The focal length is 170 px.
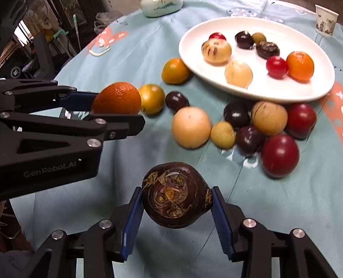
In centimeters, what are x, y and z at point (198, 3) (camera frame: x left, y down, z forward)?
(-8.3, -44.6, 42.9)

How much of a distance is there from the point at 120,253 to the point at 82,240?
0.84 inches

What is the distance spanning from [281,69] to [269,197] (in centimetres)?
16.7

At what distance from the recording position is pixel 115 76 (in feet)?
0.97

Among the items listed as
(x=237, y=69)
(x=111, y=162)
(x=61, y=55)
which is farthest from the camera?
(x=61, y=55)

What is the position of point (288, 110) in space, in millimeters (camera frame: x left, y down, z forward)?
(-126, -33, 153)

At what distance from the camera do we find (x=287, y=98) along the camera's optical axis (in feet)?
0.48

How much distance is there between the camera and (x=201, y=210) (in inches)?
3.96

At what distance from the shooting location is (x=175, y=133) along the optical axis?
17.8cm

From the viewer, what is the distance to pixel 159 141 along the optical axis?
0.20 metres

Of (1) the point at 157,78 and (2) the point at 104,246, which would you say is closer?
(2) the point at 104,246

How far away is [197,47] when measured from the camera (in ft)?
0.87

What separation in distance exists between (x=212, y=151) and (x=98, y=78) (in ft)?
0.88

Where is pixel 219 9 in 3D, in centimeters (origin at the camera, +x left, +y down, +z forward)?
(-13.4, -38.1, 38.1)

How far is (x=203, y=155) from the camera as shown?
179 mm

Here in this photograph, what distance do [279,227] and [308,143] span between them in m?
0.10

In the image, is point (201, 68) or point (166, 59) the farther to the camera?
point (166, 59)

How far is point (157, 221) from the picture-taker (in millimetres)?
100

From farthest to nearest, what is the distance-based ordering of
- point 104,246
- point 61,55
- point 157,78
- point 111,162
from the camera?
point 61,55 > point 157,78 > point 111,162 > point 104,246

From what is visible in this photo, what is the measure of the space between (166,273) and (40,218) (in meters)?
0.19

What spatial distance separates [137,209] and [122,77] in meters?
0.25

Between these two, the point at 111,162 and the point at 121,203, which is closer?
the point at 121,203

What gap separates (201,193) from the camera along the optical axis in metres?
0.10
